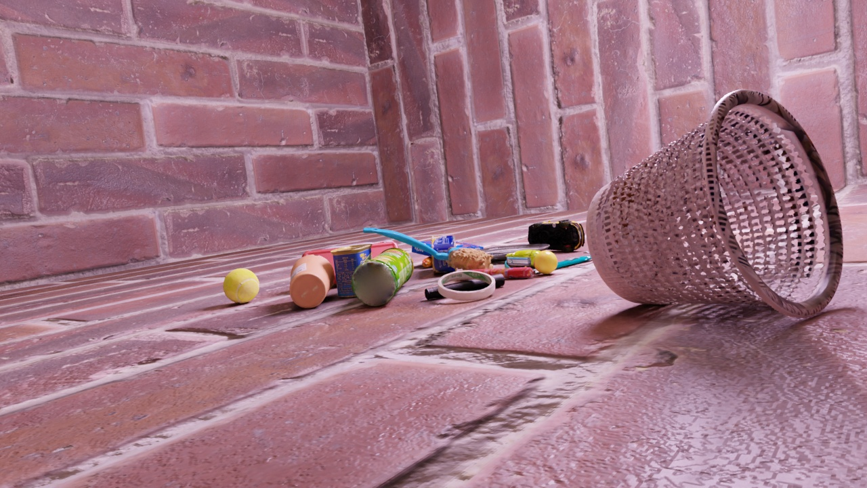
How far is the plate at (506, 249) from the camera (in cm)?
135.9
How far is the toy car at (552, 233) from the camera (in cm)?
138.9
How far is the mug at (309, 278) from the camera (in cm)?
105.4
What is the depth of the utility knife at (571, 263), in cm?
112.9
